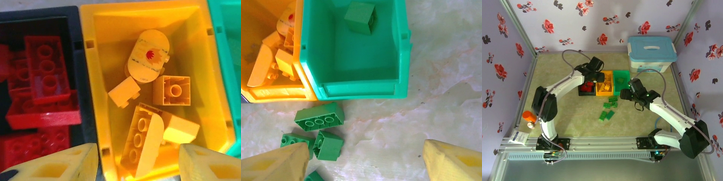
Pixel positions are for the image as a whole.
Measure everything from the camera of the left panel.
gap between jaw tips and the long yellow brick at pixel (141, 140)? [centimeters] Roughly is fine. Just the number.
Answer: 9
